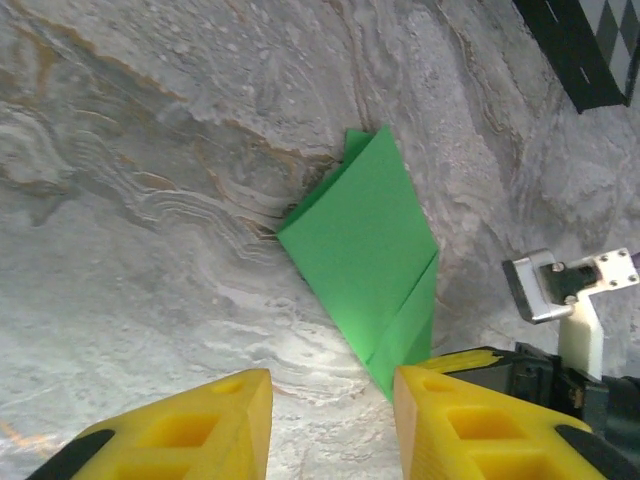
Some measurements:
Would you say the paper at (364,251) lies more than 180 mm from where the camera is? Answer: Yes.
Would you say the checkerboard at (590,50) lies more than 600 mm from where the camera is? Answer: No.
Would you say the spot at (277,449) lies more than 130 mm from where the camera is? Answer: Yes.
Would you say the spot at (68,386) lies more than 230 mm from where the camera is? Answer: No.
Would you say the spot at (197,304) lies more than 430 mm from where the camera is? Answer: No.
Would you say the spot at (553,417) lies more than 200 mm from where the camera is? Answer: No.
